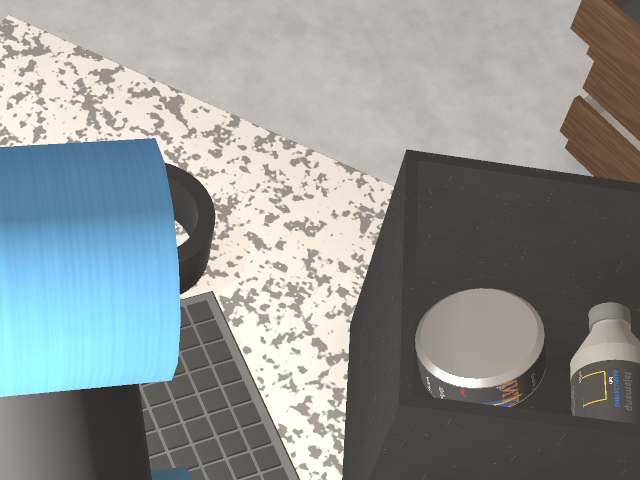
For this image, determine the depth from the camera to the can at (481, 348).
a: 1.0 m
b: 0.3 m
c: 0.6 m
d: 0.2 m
a
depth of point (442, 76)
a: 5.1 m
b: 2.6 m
b
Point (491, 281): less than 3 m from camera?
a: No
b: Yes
b
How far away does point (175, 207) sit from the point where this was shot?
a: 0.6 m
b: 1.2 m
b
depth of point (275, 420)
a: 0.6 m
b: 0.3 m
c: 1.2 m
c
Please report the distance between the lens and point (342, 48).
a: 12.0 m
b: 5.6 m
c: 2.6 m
c
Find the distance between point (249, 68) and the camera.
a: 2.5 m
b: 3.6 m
a
